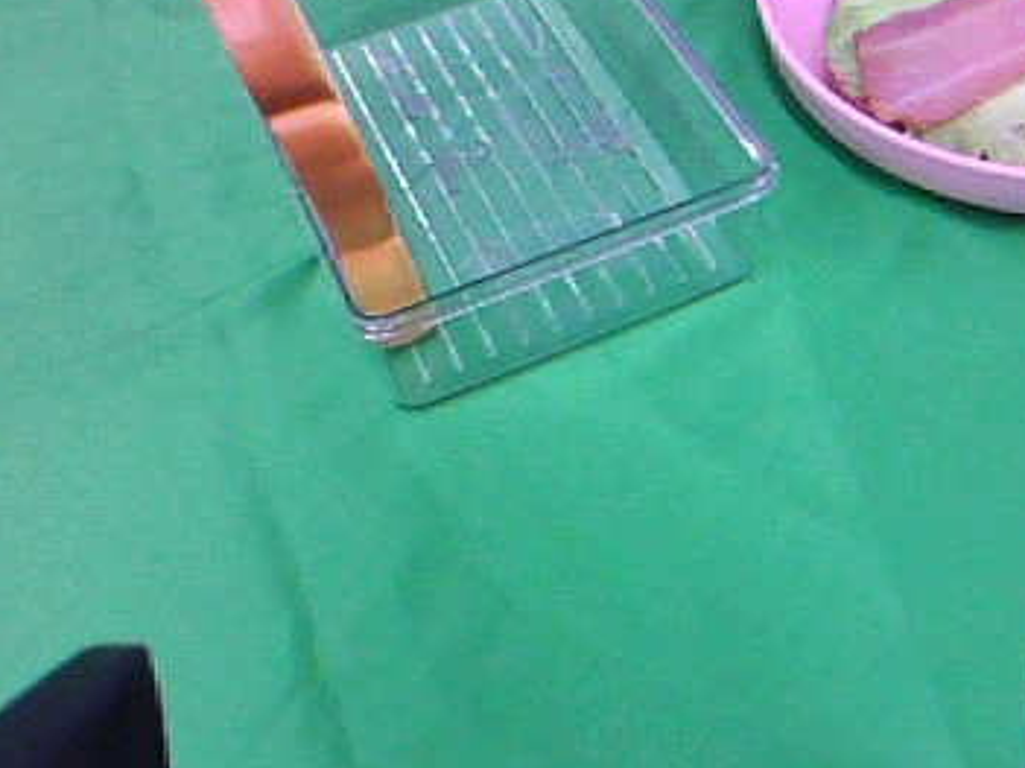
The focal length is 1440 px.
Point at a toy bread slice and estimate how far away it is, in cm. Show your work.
Pixel: (258, 16)
Edge pixels: (252, 95), (323, 61)
Apparent size = sqrt((323 - 252)**2 + (95 - 61)**2) = 79 px
True size ~ 2.0 cm
Depth = focal length * true size / apparent size = 1440 * 2.0 / 79 = 36.5 cm
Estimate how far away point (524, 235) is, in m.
0.477
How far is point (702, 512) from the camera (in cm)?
40.8
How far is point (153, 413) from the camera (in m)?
0.443
